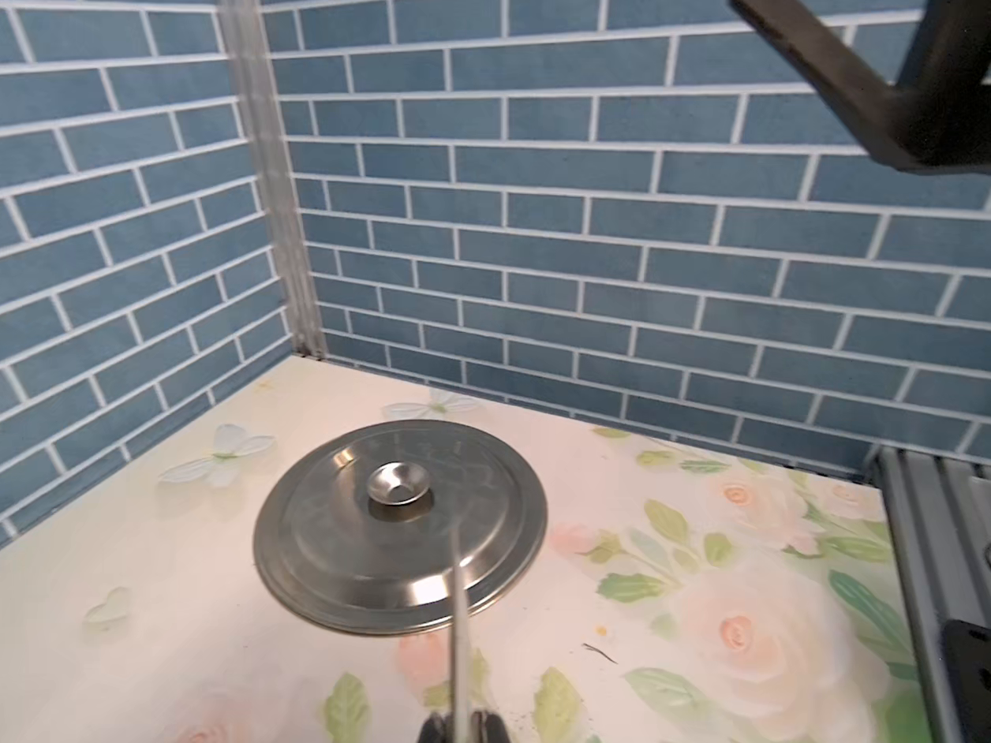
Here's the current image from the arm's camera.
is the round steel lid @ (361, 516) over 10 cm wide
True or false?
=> true
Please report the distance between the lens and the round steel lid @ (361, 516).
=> 0.456 m
